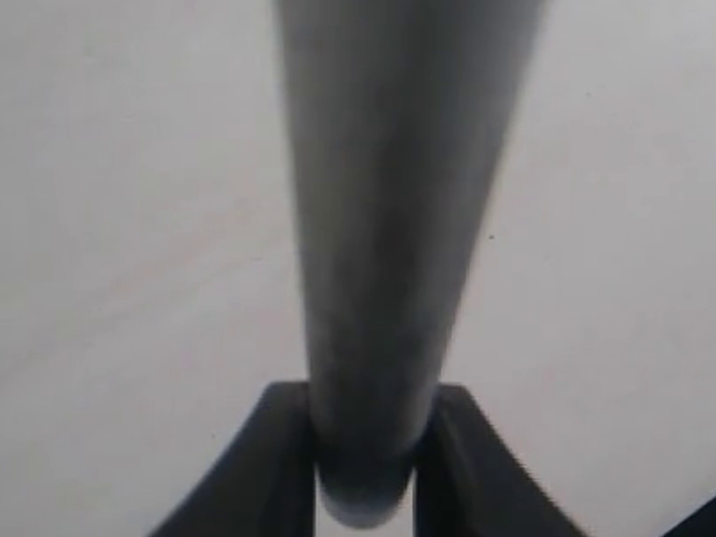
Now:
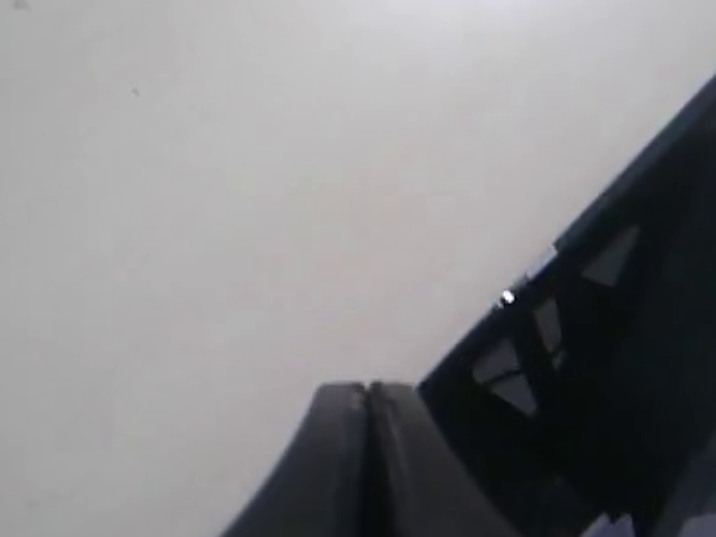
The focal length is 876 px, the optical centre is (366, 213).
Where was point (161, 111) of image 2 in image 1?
[511, 251]
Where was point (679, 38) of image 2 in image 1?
out of view
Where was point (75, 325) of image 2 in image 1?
hidden
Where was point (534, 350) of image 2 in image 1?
out of view
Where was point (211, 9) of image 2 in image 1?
[561, 164]
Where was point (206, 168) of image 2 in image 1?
[544, 297]
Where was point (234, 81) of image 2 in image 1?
[575, 222]
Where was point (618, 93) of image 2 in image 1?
out of view
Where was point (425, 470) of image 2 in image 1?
on the gripper
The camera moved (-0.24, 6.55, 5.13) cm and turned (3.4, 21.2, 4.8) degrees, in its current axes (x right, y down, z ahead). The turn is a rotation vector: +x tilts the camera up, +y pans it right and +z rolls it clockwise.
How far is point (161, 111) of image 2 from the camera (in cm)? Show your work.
Same point in image 1: (511, 251)
Lens distortion: small
Without the rotation = (511, 251) rotated by (-3.4, -21.2, -4.8) degrees = (188, 306)
Disparity in y = 306 - 111 = 195 px
Pixels from centre = 306 - 213 = 93 px
Depth = (focal length × move down - pixels from centre × move ahead) / disparity = (876 × 6.55 - 93 × 5.13) / 195 = (5737.8 - 477.09) / 195 = 5260.71 / 195 = 27.0 cm
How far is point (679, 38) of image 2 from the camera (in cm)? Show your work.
Same point in image 1: out of view, so can't triangulate
Depth by eye ≈ 44.9 cm
